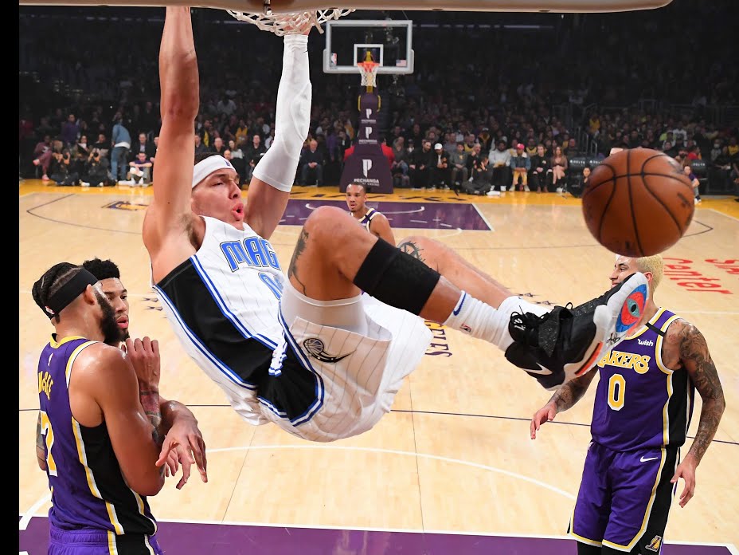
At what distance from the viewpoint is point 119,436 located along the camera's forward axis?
3156mm

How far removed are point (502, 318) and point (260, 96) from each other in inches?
870

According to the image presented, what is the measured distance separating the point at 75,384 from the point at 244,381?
2.22 ft

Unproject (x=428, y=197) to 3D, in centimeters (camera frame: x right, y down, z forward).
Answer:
(129, -176, 1982)

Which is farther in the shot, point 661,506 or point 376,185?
point 376,185

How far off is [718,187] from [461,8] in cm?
2047

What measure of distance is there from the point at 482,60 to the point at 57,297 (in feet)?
76.0

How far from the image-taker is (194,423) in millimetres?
3432

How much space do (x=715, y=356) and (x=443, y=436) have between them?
3201 millimetres

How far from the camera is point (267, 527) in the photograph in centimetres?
520

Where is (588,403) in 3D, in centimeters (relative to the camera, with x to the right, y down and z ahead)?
(180, 103, 742)

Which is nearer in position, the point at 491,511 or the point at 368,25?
the point at 491,511

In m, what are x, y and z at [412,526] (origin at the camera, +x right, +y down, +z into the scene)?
(0.25, 1.45, 5.24)

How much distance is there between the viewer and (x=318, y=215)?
3110 mm

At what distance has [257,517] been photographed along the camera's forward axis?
17.5 feet

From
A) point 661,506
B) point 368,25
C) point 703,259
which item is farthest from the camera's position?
point 368,25

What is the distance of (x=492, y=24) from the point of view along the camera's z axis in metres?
25.5

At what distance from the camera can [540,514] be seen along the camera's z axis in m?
5.44

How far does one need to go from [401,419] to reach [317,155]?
14.9 m

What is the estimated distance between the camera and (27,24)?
24430 mm

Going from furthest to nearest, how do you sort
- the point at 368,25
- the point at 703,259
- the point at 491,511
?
the point at 368,25
the point at 703,259
the point at 491,511

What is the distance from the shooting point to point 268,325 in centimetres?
367

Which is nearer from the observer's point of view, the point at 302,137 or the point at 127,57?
the point at 302,137
